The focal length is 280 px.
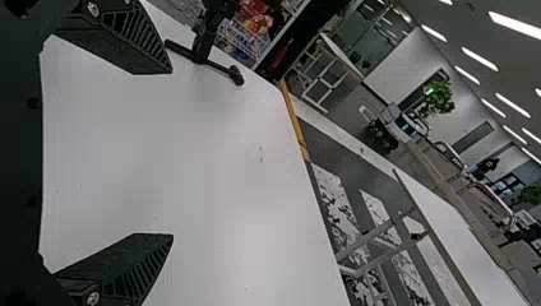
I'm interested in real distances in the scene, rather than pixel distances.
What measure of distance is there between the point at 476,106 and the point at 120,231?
10218 mm

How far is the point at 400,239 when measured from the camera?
2735 mm

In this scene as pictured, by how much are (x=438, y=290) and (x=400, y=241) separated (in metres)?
0.514

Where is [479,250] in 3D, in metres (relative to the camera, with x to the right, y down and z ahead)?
(0.930, 0.451, 1.250)

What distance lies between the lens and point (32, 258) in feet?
0.280

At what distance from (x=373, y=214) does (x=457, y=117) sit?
7.454m

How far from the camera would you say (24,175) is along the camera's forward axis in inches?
3.31

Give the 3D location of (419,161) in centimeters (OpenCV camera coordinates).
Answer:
(350.5, 23.2, 670.5)

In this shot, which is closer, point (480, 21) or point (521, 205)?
point (480, 21)

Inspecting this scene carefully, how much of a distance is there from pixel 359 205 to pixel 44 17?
9.002 feet

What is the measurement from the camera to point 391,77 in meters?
7.833

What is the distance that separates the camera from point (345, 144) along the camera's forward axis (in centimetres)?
372.4

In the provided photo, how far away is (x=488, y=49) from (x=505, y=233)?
3919 mm

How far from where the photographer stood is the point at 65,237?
0.797 ft

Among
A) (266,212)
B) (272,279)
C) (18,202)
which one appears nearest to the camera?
(18,202)

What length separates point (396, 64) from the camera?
25.055 ft

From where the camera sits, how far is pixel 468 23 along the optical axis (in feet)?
18.314

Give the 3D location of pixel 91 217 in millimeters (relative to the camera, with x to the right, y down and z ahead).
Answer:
(-179, 64, 269)

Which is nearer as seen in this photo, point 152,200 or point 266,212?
point 152,200

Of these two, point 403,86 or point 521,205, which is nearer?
point 403,86

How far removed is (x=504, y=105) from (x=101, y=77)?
31.974 ft

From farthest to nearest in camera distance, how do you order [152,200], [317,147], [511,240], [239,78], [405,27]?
[405,27], [511,240], [317,147], [239,78], [152,200]

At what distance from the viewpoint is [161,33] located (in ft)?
2.093
